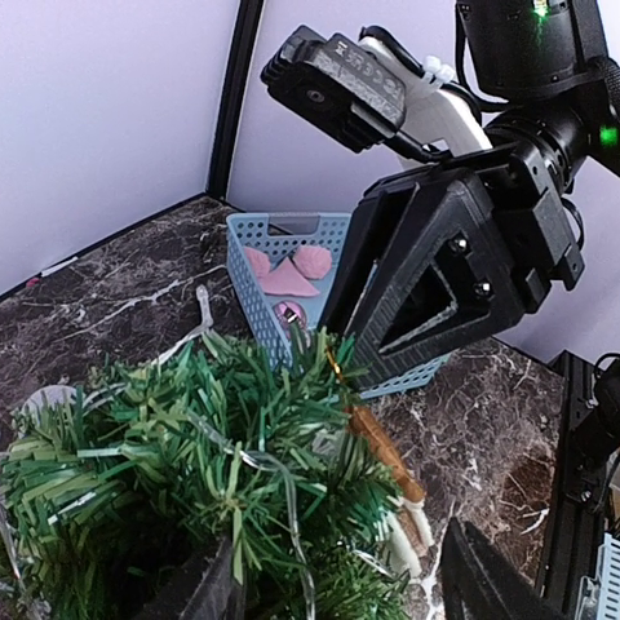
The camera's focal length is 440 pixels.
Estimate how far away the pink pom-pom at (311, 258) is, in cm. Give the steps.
Real span ≈ 4.8 cm
Edges: (311, 246), (311, 278)
Span in pixels = 278 - 246 = 32 px
Depth = focal length × real span / span in pixels = 440 × 4.8 / 32 = 66.0 cm
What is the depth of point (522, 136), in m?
0.184
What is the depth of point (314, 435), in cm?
13.7
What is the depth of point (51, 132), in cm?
45.3
